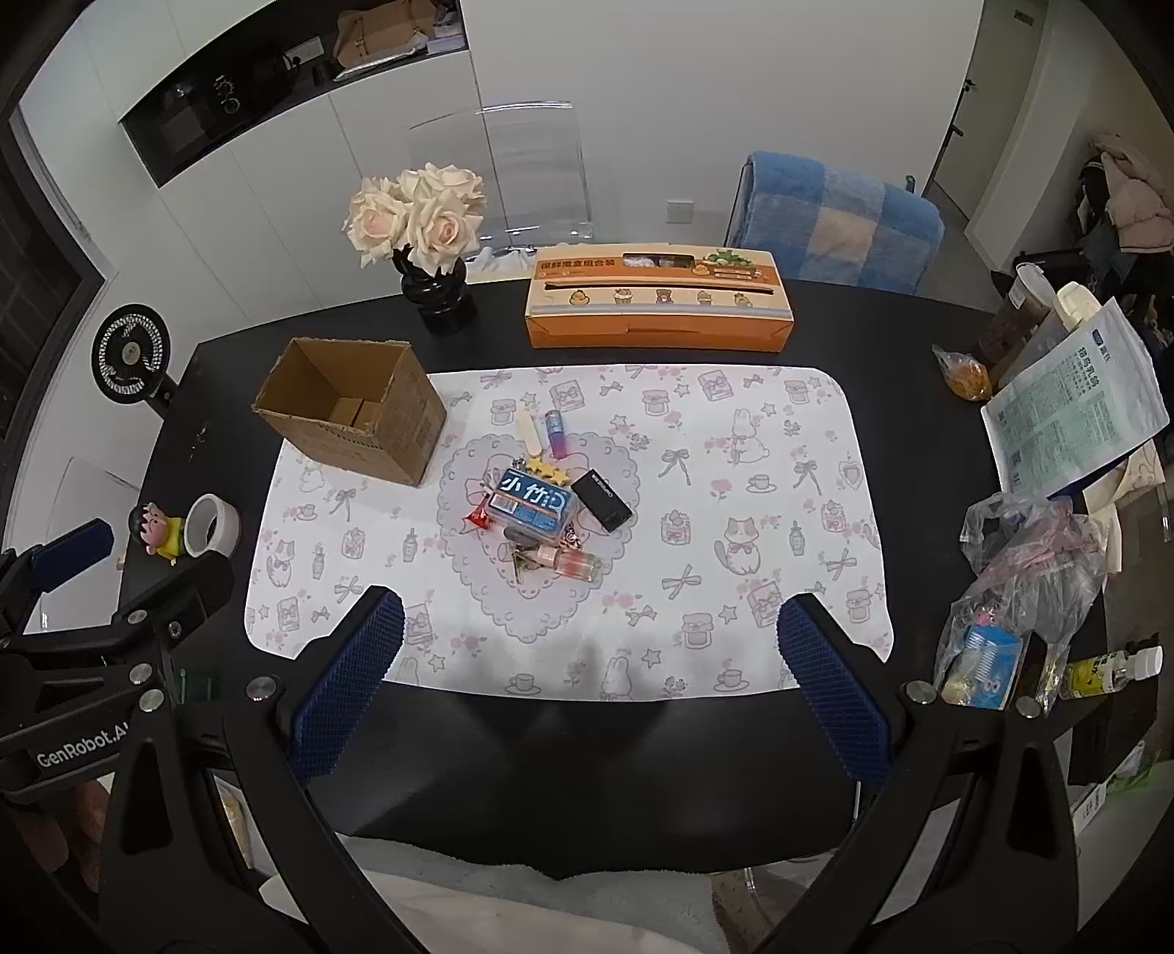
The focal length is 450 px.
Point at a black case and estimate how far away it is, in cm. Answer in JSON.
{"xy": [602, 500], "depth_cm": 48.2}
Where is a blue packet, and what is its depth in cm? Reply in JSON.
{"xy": [529, 505], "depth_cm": 44.9}
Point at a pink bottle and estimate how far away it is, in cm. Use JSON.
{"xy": [577, 565], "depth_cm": 44.9}
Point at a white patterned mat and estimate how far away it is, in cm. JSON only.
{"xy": [734, 514], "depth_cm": 47.6}
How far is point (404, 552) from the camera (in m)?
0.479
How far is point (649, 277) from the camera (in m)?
0.542
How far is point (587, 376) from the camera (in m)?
0.564
